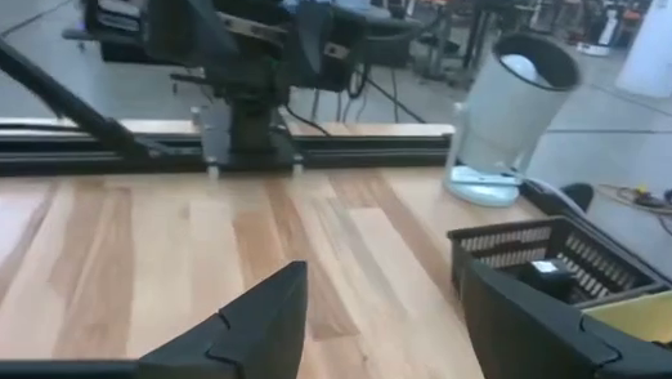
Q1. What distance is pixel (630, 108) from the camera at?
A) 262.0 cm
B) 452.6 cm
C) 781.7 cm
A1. B

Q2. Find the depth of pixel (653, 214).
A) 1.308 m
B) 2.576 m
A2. B

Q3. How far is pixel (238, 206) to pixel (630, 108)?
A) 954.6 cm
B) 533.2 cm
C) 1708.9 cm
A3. B

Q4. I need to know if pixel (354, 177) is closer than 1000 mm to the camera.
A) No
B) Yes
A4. B

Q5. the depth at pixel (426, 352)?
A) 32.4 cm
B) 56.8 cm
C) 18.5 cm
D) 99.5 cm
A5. A

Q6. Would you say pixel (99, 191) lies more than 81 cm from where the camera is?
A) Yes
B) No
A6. B

